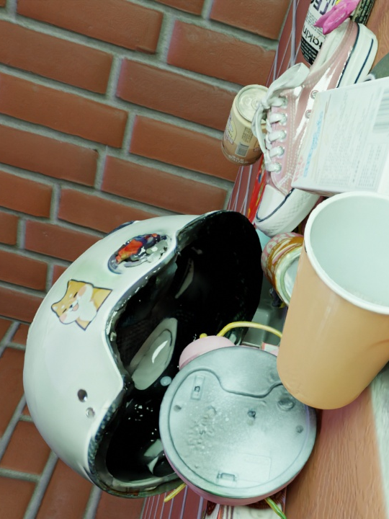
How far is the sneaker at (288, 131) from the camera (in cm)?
68.4
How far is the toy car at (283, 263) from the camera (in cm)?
74.2
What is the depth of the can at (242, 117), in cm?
85.8
